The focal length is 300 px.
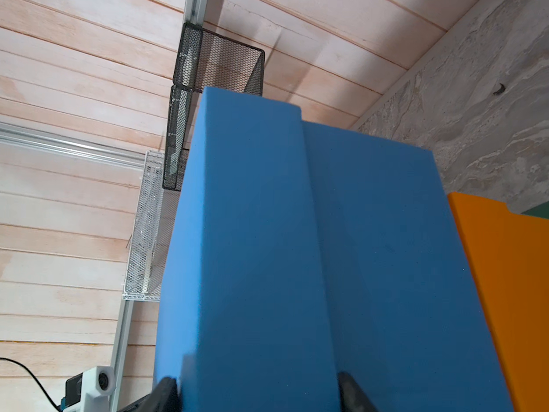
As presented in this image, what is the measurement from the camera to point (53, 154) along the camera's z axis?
0.70 meters

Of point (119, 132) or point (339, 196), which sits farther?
point (119, 132)

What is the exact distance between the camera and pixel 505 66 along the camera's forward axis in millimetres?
396

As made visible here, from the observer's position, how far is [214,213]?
0.09 m

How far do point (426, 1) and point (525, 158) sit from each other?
0.26m

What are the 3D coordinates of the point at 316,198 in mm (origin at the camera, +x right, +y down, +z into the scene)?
(16, -2, 116)

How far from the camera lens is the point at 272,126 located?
0.12 meters

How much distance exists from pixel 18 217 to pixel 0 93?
0.796ft

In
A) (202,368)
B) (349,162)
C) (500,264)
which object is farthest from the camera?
(500,264)

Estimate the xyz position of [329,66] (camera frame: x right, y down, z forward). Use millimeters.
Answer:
(97, -233, 557)

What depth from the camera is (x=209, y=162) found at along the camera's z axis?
101mm

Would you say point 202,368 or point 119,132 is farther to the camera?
point 119,132

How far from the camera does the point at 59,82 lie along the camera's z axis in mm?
568

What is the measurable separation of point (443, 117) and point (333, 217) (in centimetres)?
43.4

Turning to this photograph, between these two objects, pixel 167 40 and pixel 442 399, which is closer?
pixel 442 399

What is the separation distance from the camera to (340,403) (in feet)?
0.27

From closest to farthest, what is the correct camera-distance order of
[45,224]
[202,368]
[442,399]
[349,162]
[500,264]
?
[202,368]
[442,399]
[349,162]
[500,264]
[45,224]

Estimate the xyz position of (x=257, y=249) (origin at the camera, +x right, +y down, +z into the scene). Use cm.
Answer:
(-0.6, 1.3, 9.4)

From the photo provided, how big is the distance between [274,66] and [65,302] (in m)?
0.63

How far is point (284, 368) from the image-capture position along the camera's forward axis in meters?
0.08

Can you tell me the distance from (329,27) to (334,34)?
1.4 cm

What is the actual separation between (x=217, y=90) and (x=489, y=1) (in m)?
0.50

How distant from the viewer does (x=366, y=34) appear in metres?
0.51
